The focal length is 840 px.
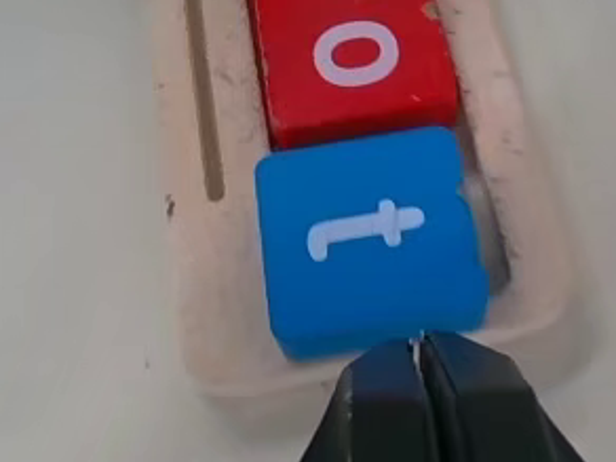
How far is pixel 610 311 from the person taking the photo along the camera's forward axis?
12.5 centimetres

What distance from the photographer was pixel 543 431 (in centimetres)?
7.2

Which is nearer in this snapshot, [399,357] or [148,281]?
[399,357]

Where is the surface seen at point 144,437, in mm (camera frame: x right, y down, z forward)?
(-25, 32, 127)

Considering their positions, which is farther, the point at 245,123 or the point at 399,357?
the point at 245,123

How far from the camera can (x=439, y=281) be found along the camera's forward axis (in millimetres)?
111

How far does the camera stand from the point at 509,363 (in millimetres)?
89

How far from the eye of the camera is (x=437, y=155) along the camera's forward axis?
120mm

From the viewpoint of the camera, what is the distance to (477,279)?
4.35 inches

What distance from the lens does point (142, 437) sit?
0.418ft

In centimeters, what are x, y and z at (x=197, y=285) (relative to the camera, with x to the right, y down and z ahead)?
(-1.7, 0.9, 12.8)

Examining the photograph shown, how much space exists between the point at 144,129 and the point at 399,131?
5.1 centimetres

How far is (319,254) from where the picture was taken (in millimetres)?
115

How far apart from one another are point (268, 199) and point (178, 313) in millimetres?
25

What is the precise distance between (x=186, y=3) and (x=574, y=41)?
70mm

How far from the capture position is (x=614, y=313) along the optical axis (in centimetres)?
12.4

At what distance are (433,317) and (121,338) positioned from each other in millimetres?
54

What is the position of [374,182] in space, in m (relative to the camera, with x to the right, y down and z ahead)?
(0.010, -0.007, 0.119)

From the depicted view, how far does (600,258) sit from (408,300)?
38 mm
